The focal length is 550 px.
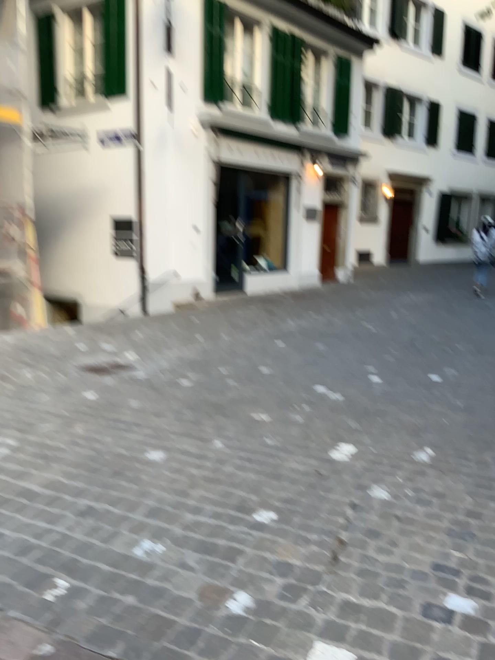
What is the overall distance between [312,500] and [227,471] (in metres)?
0.49

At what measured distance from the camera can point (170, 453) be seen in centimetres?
297

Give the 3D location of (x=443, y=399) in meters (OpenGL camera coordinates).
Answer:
(1.46, -0.57, -4.09)

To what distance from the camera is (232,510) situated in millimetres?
2363

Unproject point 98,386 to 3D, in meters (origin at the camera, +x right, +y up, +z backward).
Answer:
(-1.17, -0.50, -4.33)

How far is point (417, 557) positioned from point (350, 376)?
2.74m

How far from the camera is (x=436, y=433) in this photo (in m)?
3.36

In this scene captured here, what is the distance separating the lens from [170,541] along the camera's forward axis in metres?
2.12

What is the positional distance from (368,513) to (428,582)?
0.49 metres

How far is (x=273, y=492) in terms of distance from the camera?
2533mm

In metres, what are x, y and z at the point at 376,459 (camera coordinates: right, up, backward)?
(0.69, -0.73, -2.93)

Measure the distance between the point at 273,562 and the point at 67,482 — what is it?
1.15m

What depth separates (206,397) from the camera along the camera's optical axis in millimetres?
4094

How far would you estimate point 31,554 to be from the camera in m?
2.05

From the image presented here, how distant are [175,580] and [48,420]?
6.28ft

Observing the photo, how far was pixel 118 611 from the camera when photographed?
1.74 meters

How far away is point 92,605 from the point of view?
1766 millimetres
